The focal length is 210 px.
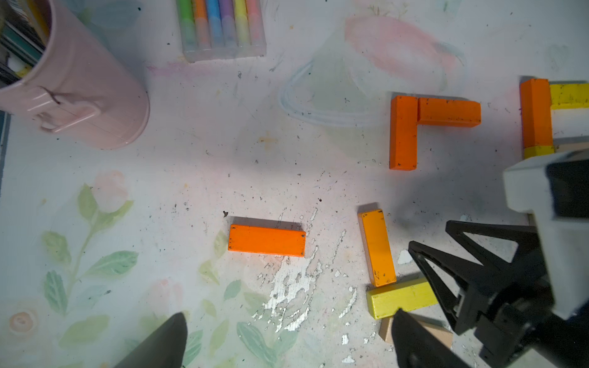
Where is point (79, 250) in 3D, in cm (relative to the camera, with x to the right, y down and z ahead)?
(-24.6, 7.1, 22.8)

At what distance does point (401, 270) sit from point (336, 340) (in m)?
0.12

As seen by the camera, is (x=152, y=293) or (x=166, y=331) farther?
(x=152, y=293)

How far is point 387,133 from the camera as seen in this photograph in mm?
288

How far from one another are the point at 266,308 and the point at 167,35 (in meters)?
0.34

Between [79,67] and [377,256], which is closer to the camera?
[79,67]

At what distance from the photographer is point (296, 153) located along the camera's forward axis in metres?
0.27

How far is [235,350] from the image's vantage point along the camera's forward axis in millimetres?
237

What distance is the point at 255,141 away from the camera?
265 millimetres

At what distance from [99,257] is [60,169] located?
104 mm

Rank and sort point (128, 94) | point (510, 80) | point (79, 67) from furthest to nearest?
point (510, 80), point (128, 94), point (79, 67)

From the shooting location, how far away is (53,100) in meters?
0.15

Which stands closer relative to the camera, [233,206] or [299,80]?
[233,206]

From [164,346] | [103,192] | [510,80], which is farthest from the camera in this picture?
[510,80]

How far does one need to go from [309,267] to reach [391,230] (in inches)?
4.59

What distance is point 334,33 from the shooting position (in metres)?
0.29

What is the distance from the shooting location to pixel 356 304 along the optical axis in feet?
0.86

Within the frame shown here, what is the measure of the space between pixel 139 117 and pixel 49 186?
0.415 feet

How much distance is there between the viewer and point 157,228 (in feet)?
0.79

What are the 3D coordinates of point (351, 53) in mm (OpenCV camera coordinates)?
(76, -162, 293)

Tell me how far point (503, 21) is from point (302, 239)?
417 mm

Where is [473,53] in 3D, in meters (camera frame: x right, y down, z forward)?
(0.255, -0.174, 0.318)

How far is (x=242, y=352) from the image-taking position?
0.780ft
